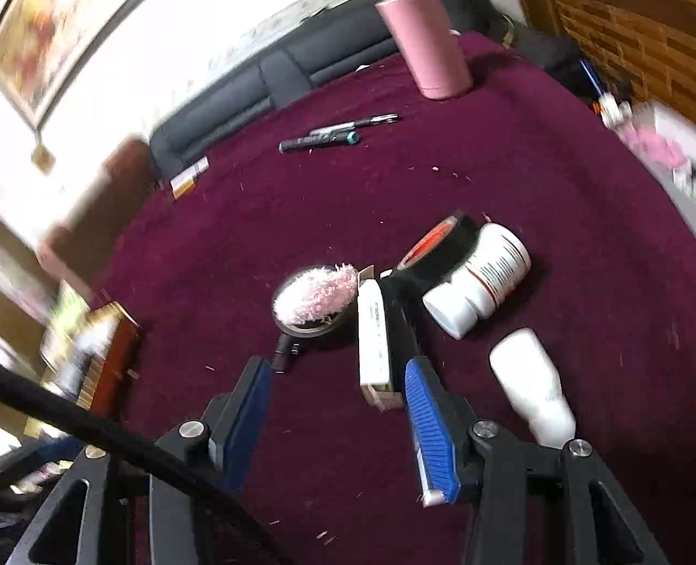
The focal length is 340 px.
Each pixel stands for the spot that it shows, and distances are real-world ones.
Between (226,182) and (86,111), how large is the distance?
1.87 metres

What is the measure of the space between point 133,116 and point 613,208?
2.16 m

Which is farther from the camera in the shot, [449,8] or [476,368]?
[449,8]

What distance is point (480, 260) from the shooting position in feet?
0.54

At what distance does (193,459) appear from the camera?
0.07 meters

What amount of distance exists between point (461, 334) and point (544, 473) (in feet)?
0.36

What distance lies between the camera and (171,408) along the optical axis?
26.4 cm

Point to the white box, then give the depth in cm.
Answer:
(373,339), 17.3 cm

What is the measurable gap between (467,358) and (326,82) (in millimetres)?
1383

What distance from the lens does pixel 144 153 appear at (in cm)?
158.4

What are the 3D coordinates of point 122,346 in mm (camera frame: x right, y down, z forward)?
(-262, 76, 323)

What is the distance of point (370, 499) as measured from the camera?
149 mm

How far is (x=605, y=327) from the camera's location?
139mm

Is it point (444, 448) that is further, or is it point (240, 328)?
point (240, 328)

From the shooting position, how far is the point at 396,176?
30.4 cm

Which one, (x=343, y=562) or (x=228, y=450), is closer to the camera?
(x=228, y=450)

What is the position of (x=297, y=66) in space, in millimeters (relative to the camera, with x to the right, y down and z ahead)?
(-205, -908, 1189)

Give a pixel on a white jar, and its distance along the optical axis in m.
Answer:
(484, 279), 0.162 m

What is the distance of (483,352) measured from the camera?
171mm
